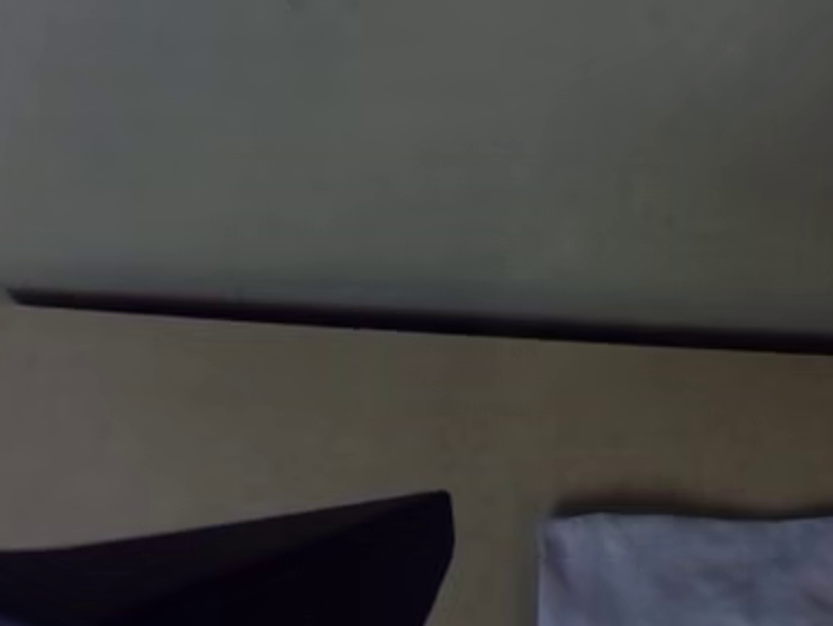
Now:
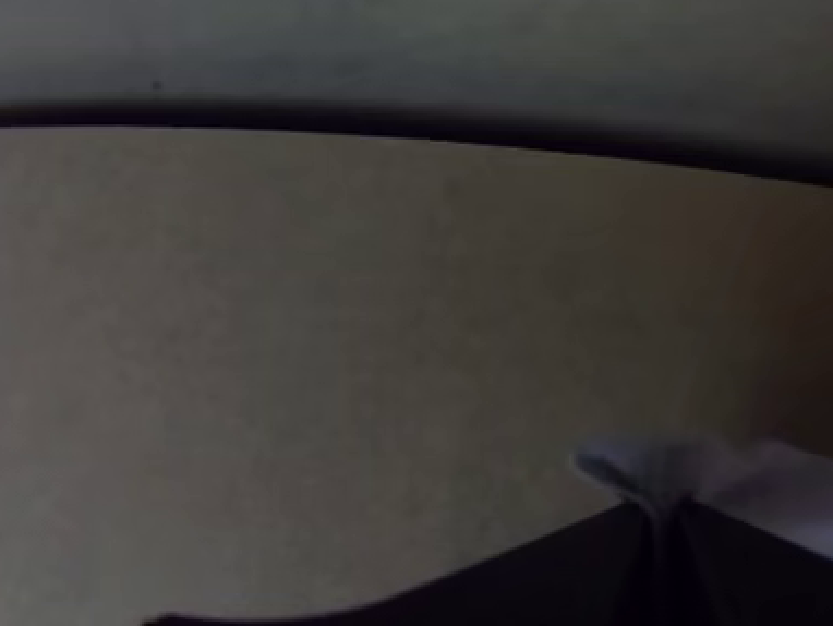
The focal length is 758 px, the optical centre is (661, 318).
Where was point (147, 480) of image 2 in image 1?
hidden
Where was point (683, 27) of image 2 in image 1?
[593, 257]
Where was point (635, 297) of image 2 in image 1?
[575, 427]
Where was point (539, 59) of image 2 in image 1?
[506, 280]
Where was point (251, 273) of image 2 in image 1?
[327, 420]
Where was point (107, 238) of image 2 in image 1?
[216, 396]
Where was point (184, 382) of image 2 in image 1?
[285, 490]
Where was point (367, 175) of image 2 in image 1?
[399, 357]
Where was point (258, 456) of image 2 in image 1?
hidden
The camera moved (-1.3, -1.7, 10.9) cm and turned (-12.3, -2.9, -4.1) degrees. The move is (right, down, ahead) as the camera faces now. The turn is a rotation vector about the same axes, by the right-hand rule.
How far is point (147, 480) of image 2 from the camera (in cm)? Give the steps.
In image 1: hidden, so can't triangulate
Depth by eye ≈ 14.9 cm
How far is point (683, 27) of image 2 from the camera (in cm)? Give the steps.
In image 1: (593, 257)
Lens distortion: too large to triangulate
Depth by eye ≈ 16.8 cm
